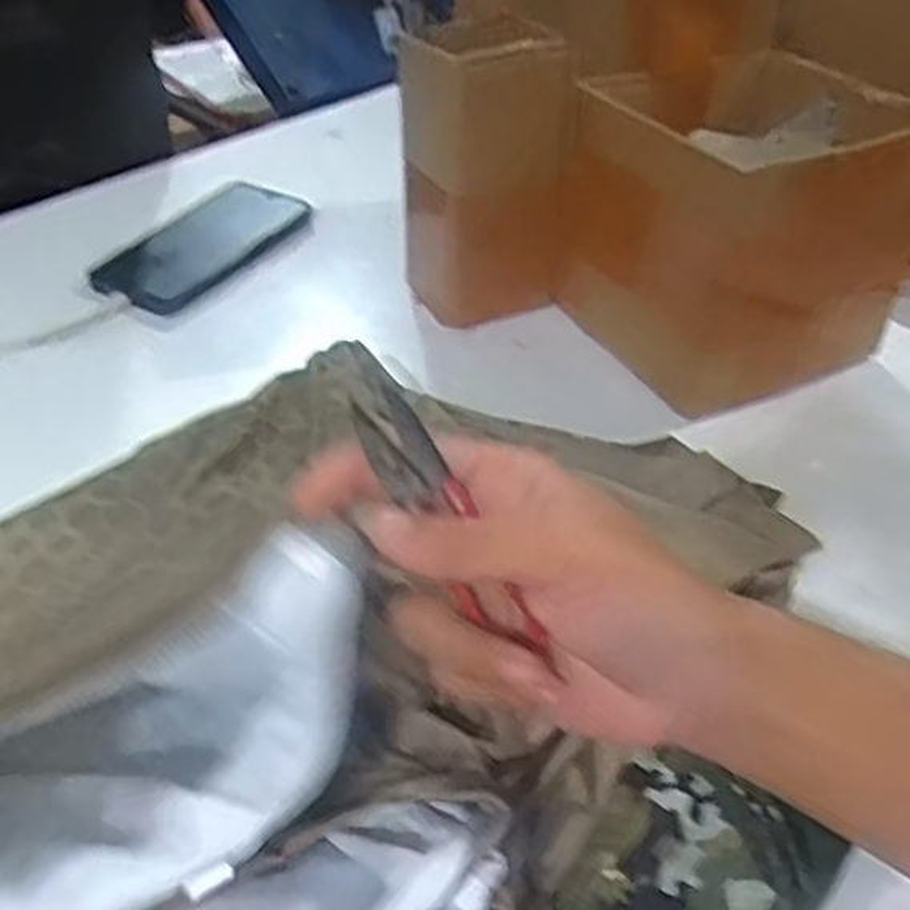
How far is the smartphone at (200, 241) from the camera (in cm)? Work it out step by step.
Edges: (127, 300), (295, 196)
True size across the view ≈ 14.5 cm
Size in the image = √((295 - 127)² + (300 - 196)²) = 198 px
Focal length ≈ 970 px
Depth = focal length × true size / size in the image = 970 × 14.5 / 198 = 71.0 cm
